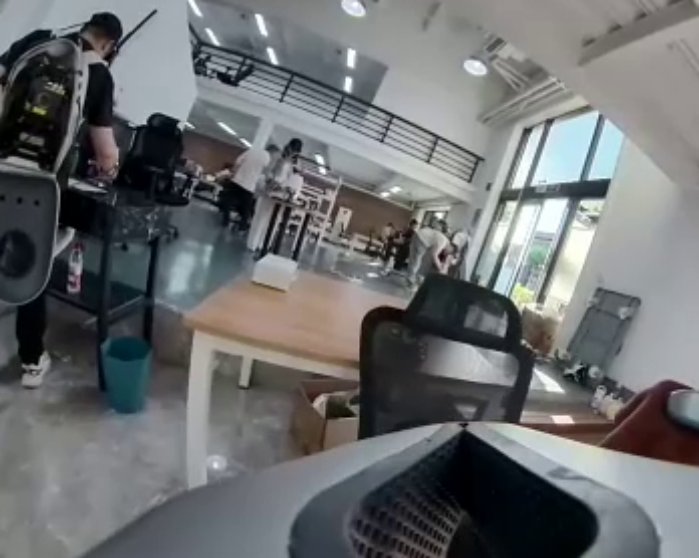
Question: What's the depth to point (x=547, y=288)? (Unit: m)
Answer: It's 4.228 metres away.

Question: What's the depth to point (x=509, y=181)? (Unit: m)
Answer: It's 5.966 metres away.

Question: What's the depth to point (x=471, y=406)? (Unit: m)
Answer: It's 0.754 metres away.

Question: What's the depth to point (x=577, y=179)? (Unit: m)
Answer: It's 4.019 metres away.

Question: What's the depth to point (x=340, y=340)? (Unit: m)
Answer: It's 0.956 metres away.

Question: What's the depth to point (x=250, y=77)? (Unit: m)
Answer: It's 6.236 metres away.

